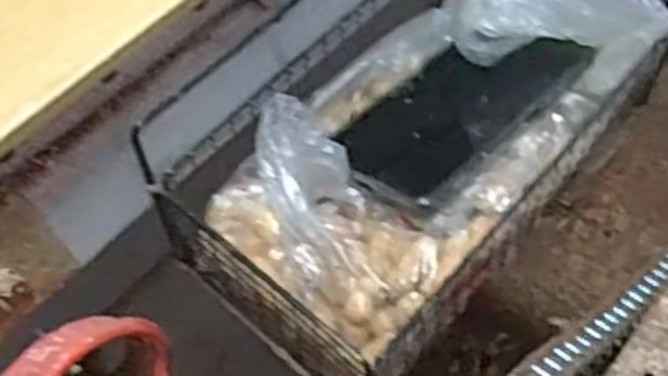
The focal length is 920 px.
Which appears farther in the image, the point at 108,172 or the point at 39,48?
the point at 108,172

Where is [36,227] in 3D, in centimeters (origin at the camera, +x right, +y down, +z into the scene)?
(-12.1, 1.6, 38.7)

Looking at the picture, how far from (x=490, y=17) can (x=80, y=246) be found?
0.755ft

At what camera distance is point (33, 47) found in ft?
1.160

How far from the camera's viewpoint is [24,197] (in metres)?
0.374

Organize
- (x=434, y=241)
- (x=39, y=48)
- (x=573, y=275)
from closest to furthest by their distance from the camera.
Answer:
1. (x=39, y=48)
2. (x=434, y=241)
3. (x=573, y=275)

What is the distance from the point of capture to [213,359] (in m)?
0.859

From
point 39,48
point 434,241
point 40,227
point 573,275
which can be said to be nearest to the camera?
point 39,48

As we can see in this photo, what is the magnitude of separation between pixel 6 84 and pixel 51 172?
46mm

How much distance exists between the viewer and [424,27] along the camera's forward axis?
51.0 centimetres

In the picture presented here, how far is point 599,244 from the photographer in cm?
131.1

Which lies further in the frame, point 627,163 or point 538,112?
point 627,163

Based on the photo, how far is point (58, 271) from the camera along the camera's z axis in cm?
41.5

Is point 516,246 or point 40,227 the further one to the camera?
point 516,246

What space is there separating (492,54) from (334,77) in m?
0.088

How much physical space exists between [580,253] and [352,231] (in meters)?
0.918

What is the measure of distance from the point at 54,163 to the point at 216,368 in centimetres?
52.3

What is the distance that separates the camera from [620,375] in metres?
0.587

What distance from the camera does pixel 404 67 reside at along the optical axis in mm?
509

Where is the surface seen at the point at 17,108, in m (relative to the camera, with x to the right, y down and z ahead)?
(-0.113, -0.029, 0.337)

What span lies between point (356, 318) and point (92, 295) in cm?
31.1

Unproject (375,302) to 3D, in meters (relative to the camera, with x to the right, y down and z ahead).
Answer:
(0.019, 0.053, 0.426)

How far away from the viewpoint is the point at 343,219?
1.499 feet
